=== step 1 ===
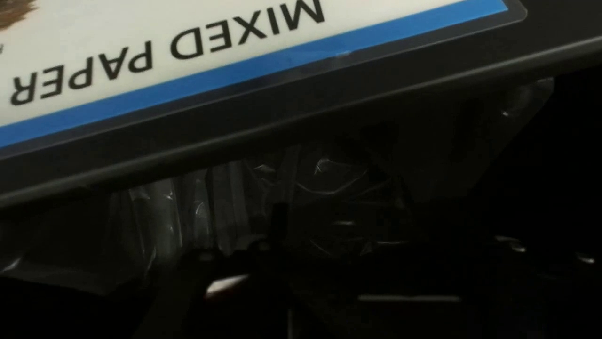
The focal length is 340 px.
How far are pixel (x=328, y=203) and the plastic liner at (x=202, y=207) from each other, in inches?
Approximately 7.4 inches
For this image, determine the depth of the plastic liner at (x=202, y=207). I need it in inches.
Approximately 20.3 inches
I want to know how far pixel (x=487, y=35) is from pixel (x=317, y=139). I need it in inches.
Approximately 3.2 inches
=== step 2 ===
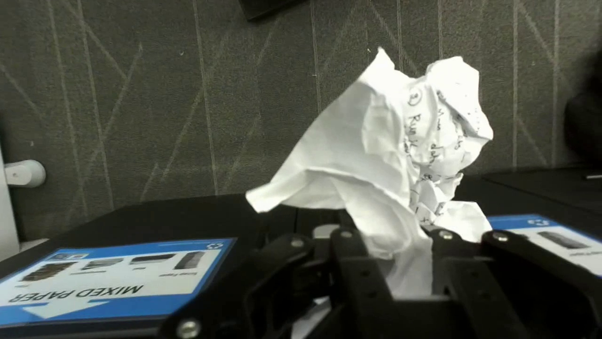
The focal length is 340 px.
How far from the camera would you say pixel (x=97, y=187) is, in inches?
Approximately 39.6 inches
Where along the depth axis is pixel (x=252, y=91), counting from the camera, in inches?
Approximately 37.5 inches
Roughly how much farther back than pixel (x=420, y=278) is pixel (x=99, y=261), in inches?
Approximately 14.7 inches
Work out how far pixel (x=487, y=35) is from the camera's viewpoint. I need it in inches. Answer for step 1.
Approximately 5.6 inches
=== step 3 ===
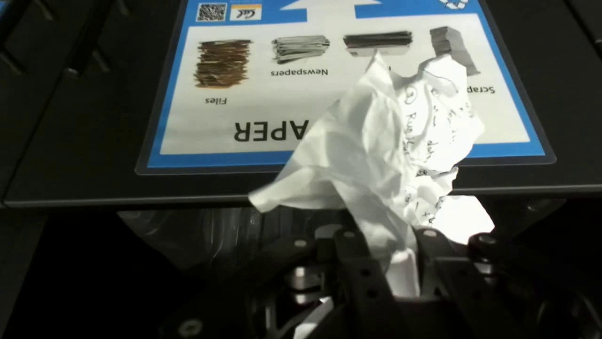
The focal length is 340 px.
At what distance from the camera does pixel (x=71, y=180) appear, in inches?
Approximately 9.8 inches
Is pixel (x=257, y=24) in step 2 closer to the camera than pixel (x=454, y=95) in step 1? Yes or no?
No
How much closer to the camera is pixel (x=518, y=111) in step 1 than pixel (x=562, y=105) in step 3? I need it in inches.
2.1 inches
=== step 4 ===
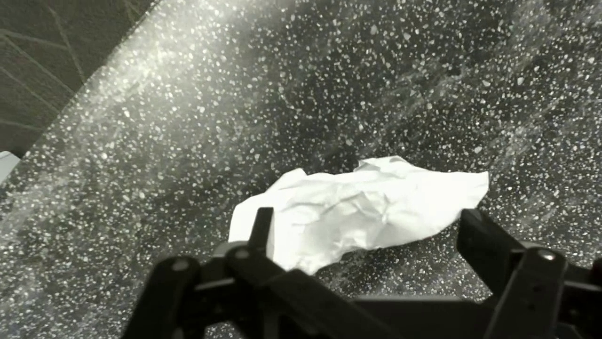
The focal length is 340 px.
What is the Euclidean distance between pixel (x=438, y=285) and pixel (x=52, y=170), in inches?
Approximately 10.7 inches
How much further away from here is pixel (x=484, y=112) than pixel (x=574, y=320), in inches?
Approximately 3.9 inches
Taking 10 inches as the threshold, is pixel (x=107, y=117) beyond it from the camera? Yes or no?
No
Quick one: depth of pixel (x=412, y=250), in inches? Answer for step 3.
Approximately 5.2 inches
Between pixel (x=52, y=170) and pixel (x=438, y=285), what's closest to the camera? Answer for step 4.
Pixel (x=52, y=170)
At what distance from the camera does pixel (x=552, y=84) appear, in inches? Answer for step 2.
Approximately 37.2 inches
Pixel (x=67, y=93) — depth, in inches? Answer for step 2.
Approximately 37.9 inches
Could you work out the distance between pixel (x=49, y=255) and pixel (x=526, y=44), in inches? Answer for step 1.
Approximately 13.8 inches
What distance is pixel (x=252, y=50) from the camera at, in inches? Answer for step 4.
Approximately 7.5 inches
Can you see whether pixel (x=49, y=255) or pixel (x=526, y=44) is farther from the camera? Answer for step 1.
Pixel (x=49, y=255)
